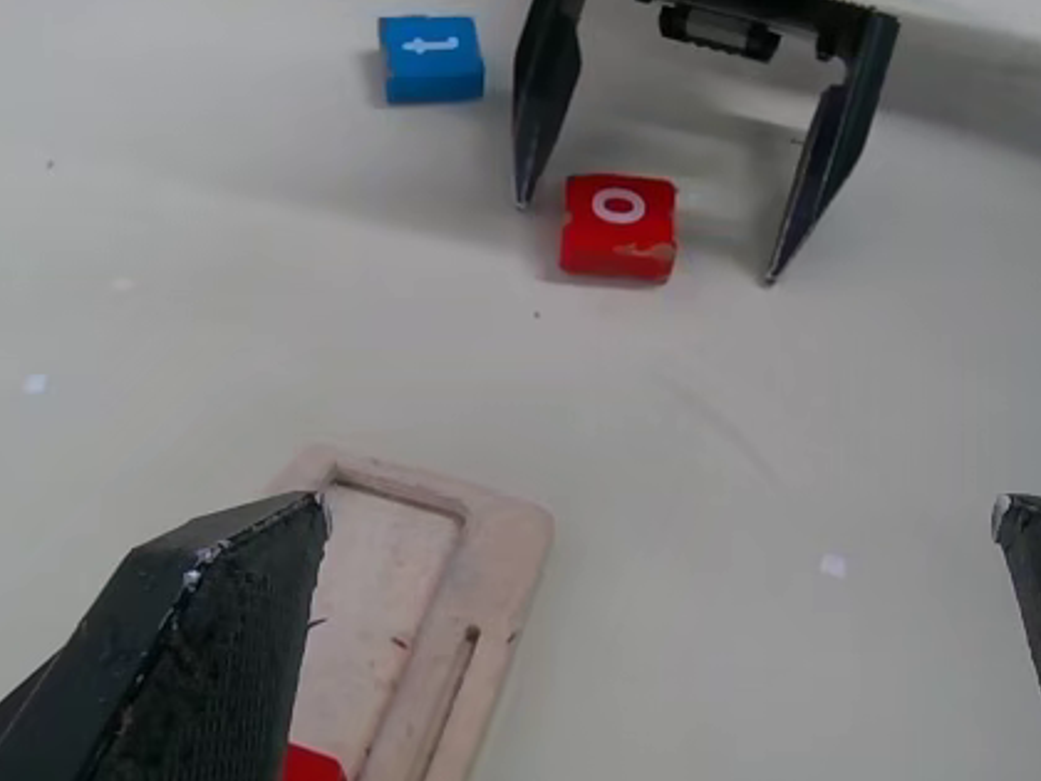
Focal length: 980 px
Q: How wide does the blue block seen at <434, 50> measure?
A: 2.7 cm
Q: What is the distance between the camera and the wooden tray?
A: 20.0 cm
